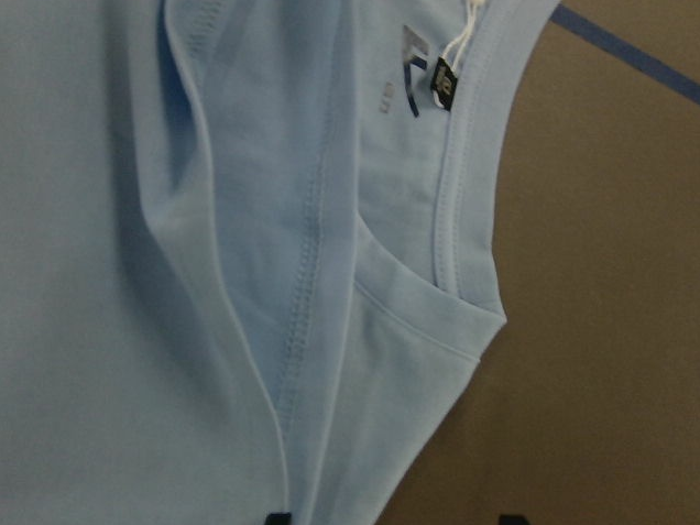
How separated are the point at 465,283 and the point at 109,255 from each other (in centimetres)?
12.3

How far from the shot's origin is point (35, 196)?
15.6 centimetres

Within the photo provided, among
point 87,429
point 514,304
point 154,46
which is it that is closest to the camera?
point 87,429

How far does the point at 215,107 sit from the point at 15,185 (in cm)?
6.6

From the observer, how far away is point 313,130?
0.183m

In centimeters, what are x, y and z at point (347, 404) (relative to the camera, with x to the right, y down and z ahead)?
(-0.1, 4.8, 17.3)

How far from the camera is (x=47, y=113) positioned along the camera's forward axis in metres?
0.160

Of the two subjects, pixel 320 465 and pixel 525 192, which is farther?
pixel 525 192

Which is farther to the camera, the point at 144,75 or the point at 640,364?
the point at 640,364

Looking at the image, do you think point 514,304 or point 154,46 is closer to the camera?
point 154,46

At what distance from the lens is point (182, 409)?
0.522 feet

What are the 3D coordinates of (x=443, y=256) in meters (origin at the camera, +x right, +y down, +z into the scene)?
(0.035, -0.002, 0.189)

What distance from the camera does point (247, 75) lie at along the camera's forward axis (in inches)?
7.07

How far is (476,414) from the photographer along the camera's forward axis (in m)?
0.185

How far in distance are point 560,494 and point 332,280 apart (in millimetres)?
117

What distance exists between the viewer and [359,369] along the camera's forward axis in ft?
0.575

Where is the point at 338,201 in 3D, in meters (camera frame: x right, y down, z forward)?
(-0.004, -0.022, 0.182)

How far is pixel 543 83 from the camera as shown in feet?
0.697

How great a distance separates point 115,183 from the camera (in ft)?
0.534

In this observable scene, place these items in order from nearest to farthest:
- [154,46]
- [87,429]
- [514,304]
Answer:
1. [87,429]
2. [154,46]
3. [514,304]

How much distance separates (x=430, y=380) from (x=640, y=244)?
0.111 metres

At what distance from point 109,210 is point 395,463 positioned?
126 mm

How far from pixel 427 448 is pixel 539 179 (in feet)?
0.373
